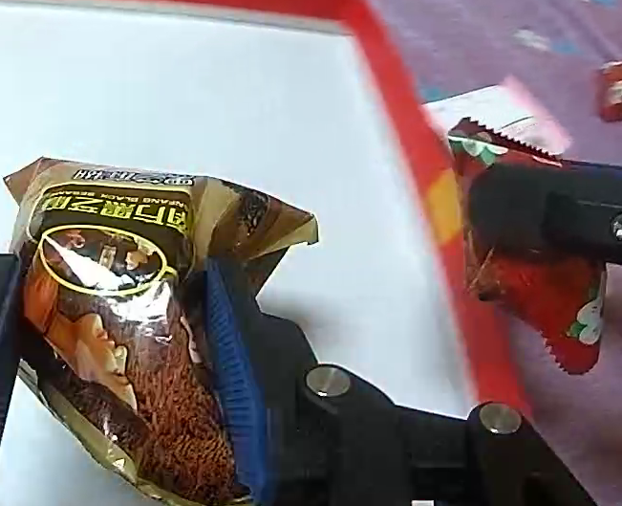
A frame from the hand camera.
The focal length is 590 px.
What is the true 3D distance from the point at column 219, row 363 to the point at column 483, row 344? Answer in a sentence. They're about 12.4cm apart.
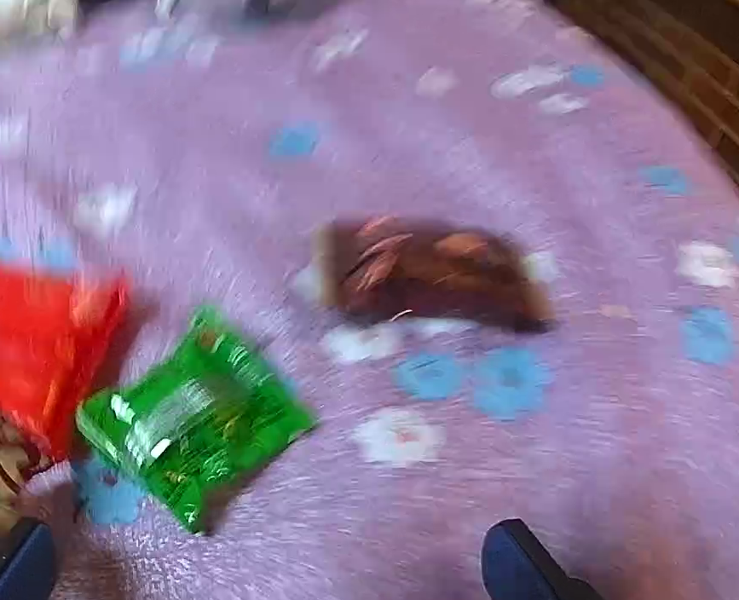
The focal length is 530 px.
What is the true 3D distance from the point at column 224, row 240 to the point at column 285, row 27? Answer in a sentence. They're about 22.9cm apart.
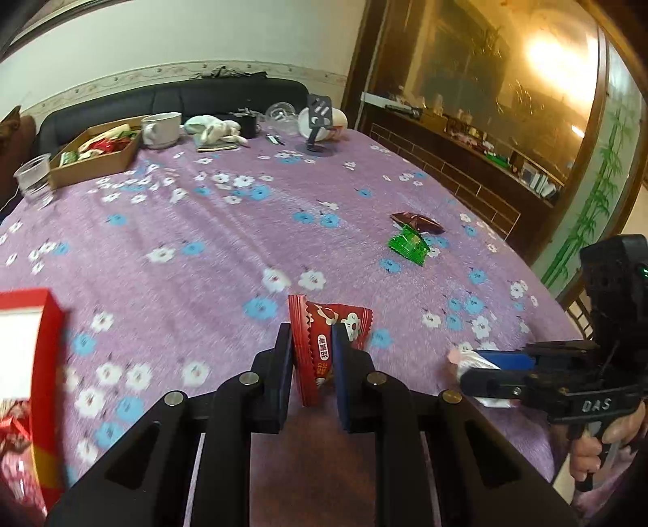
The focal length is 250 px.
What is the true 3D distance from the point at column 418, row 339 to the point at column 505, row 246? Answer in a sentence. They're about 31.1cm apart.
